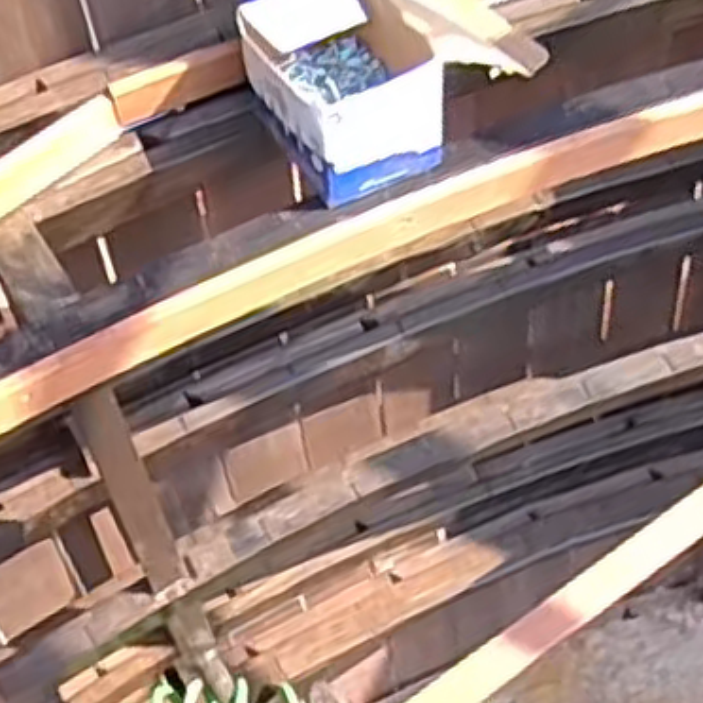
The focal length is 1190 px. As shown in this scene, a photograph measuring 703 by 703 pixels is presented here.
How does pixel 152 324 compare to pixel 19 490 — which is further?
pixel 19 490

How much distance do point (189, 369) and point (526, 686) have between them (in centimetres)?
66.8

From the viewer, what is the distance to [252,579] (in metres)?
1.209

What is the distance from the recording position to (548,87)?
1.007 m

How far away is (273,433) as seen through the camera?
110.4 centimetres

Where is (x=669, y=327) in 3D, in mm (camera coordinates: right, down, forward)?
(328, -25, 1241)

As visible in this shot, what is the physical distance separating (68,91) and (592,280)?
1.882 ft

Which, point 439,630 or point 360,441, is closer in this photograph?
point 360,441

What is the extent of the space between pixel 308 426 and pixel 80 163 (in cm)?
41.3

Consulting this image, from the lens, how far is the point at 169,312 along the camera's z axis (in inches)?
28.43

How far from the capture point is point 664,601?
1.469 m

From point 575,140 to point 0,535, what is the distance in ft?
1.724

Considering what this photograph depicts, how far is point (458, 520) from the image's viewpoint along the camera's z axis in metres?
1.259

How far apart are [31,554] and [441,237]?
45.1 cm

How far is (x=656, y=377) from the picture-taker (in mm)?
1031

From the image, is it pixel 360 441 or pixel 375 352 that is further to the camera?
pixel 360 441

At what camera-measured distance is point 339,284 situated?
1005 millimetres

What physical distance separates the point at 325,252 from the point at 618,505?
67.0 cm

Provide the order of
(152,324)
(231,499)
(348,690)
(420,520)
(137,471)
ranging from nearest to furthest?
(152,324) < (137,471) < (231,499) < (420,520) < (348,690)

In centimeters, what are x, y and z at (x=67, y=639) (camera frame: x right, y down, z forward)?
(-21.1, 21.4, 88.3)

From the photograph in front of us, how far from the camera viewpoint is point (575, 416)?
101.6 centimetres

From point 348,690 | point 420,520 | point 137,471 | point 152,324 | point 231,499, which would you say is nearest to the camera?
point 152,324

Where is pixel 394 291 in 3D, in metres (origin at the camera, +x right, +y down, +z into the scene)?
(0.038, -0.053, 1.058)
